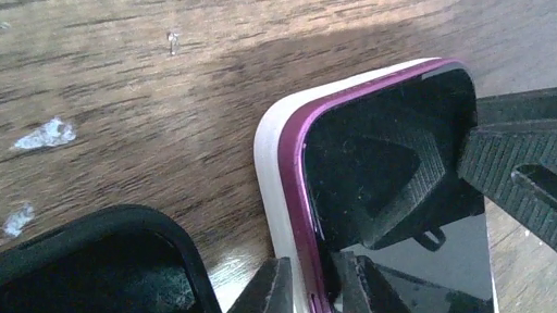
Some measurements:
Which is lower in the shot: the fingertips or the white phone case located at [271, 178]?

In the shot, the fingertips appear lower than the white phone case located at [271, 178].

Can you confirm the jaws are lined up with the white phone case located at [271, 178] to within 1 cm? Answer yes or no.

no

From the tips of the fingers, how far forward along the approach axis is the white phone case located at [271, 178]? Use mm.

Something like 13 mm.

